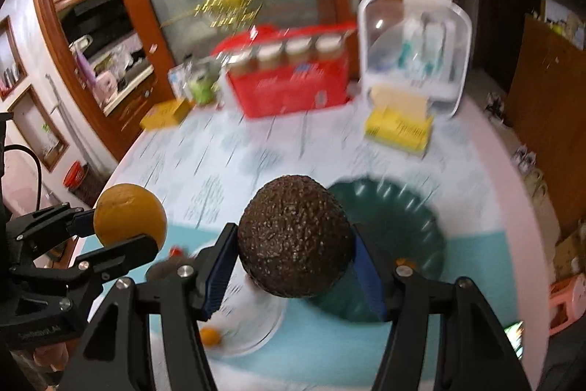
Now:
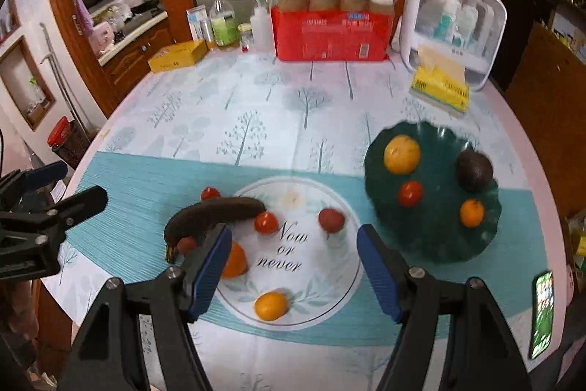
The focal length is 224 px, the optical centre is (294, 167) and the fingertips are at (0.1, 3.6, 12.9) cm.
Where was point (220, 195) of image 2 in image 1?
[183, 254]
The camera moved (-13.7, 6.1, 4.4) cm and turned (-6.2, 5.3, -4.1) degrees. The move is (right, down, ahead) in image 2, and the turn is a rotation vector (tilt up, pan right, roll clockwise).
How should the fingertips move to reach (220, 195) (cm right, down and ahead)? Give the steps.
Match in image 1: (183, 254)
Lens distortion: too large to triangulate
Estimated depth ~ 29.4 cm
Right of the camera ~ -10.1 cm
Down from the camera ~ 3.8 cm
Offset = (right, down, depth) - fingertips = (-10.1, 3.8, 29.4) - (0.1, 3.6, 12.9) = (-10.2, 0.2, 16.5) cm
Is that point where the fingertips would close? no
